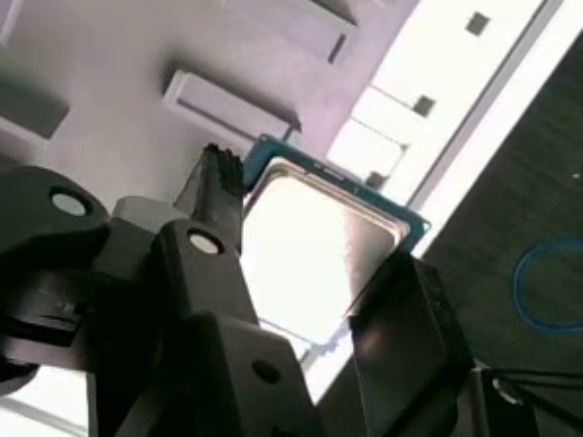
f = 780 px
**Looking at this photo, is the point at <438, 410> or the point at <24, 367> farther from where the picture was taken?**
The point at <438, 410>.

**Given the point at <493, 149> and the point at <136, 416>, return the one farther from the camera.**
The point at <493, 149>.

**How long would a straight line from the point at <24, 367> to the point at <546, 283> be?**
54.0 inches.

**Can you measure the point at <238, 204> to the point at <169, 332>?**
1.6 inches.

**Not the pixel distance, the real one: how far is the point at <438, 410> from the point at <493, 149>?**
9.8 inches.

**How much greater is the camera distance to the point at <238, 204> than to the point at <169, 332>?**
1.4 inches.

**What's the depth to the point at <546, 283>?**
54.5 inches.

